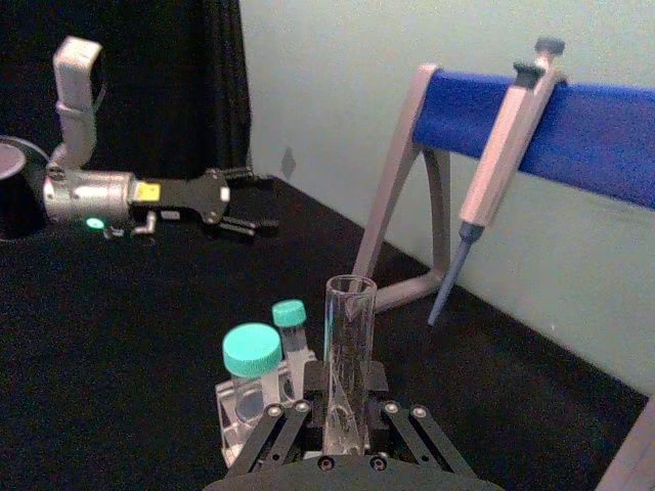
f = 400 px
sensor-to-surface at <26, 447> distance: 305 millimetres.
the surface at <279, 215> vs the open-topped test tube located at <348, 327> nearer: The open-topped test tube located at <348, 327>.
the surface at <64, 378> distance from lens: 369 millimetres.
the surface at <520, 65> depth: 272 millimetres.
